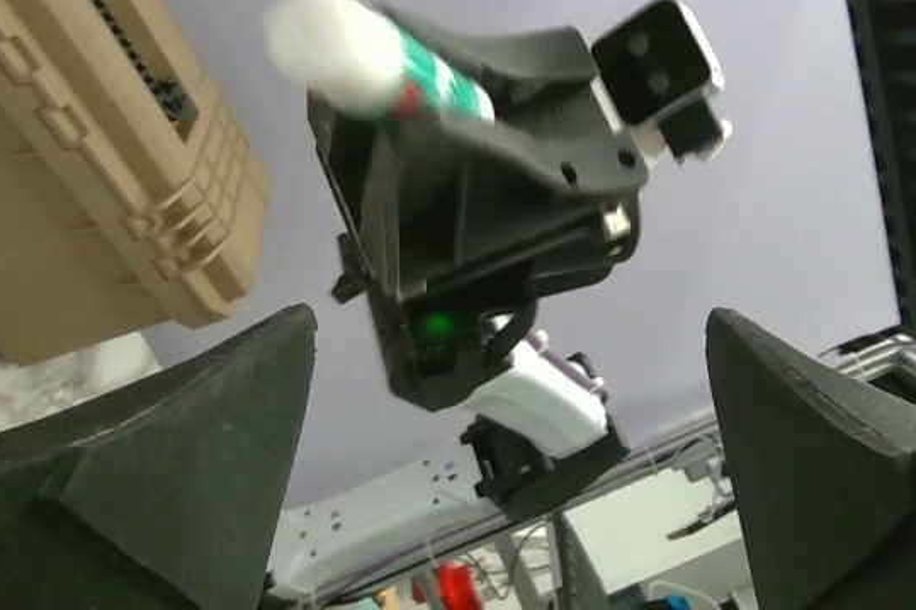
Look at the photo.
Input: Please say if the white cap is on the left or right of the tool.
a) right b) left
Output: b
